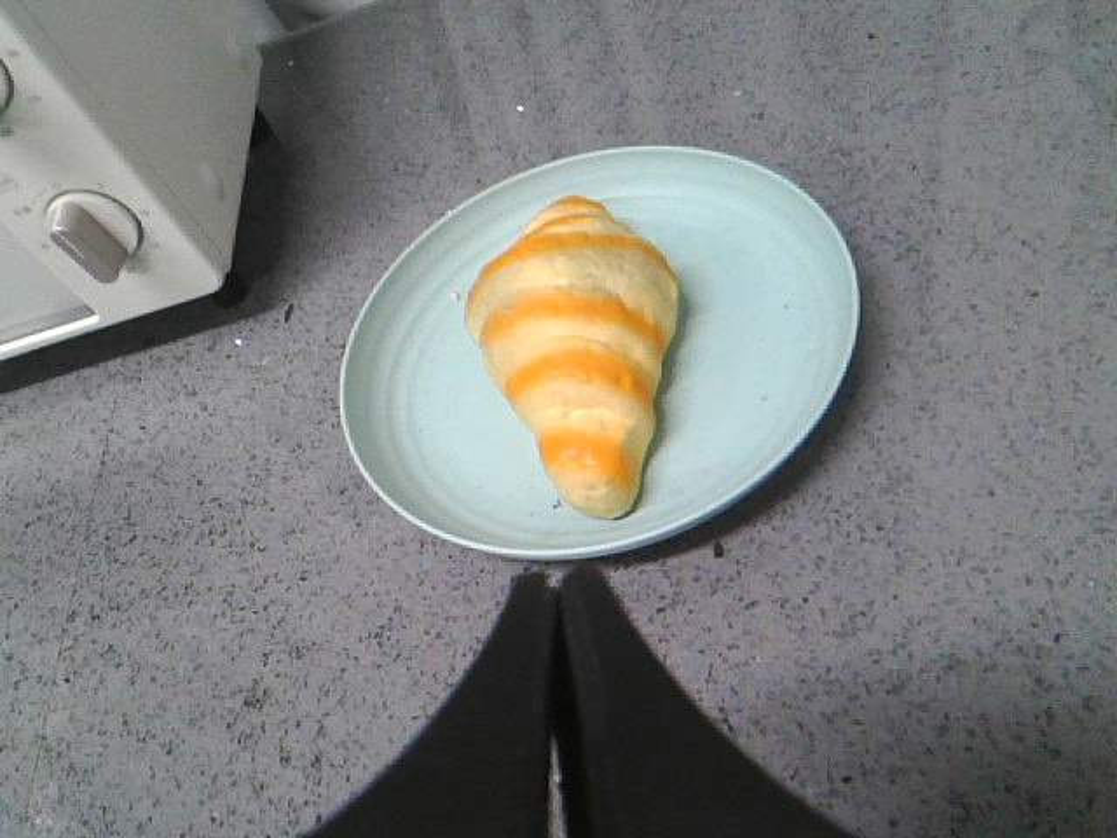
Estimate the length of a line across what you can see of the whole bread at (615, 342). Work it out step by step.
Actual size ≈ 7.4 cm
Opposite edges: (510, 403), (680, 306)
Size in pixels = √((680 - 510)² + (403 - 306)²) = 196 px
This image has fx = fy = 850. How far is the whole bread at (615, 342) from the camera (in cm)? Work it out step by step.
Distance from the camera = focal length · actual size / size in pixels = 850 · 7.4 / 196 = 32.1 cm
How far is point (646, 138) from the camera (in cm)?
42.5
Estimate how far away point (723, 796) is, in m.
0.065
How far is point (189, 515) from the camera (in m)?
0.354
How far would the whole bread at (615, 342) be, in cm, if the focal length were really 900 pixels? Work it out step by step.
Distance from the camera = focal length · actual size / size in pixels = 900 · 7.4 / 196 = 34.0 cm
